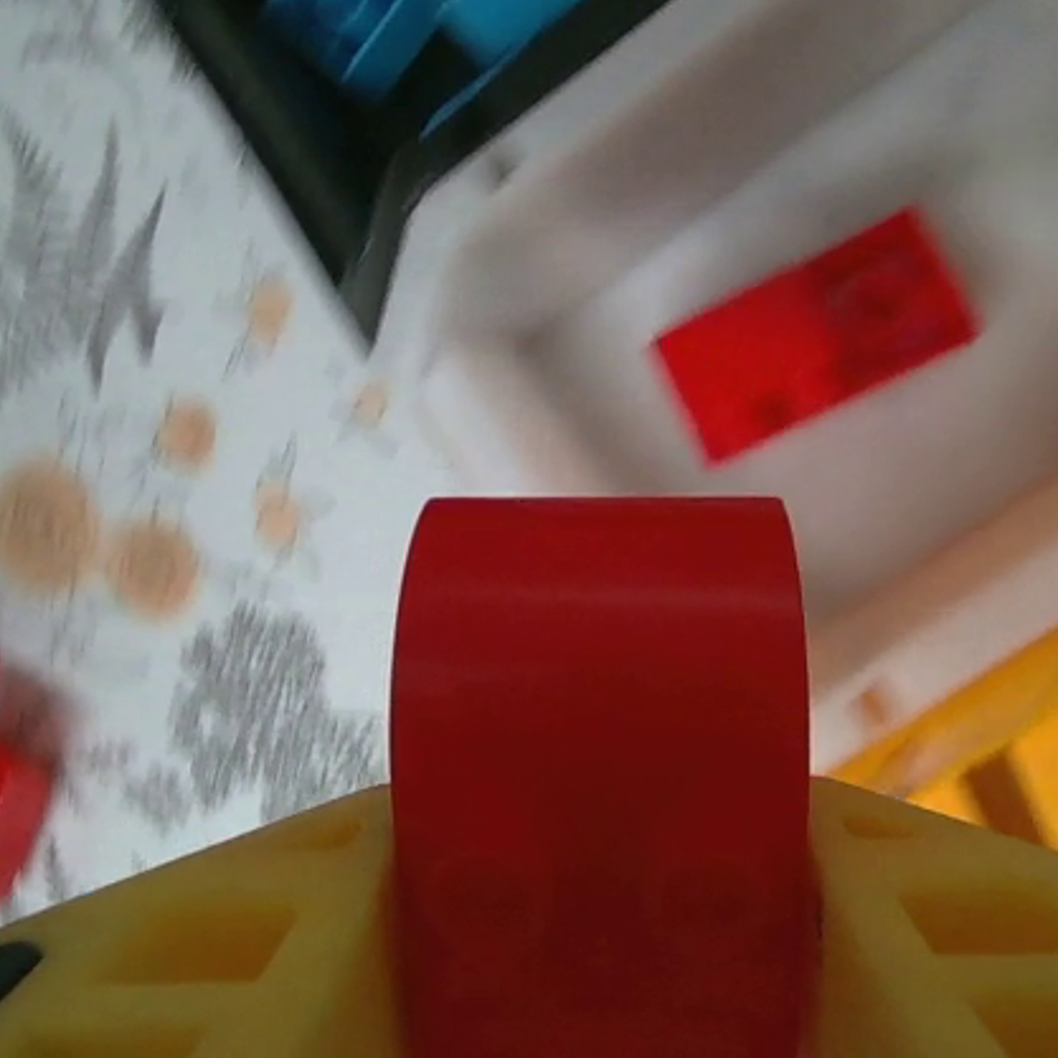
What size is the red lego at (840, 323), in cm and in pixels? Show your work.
True size ≈ 6.1 cm
Endpoints: (680, 401), (947, 271)
Size in the image = √((947 - 680)² + (401 - 271)²) = 297 px
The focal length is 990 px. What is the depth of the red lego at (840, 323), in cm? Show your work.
Depth = focal length × true size / size in the image = 990 × 6.1 / 297 = 20.3 cm
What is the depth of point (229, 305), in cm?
27.9
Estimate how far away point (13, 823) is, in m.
0.274
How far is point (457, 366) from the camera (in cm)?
21.4
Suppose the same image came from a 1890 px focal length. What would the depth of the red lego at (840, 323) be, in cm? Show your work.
Depth = focal length × true size / size in the image = 1890 × 6.1 / 297 = 38.8 cm
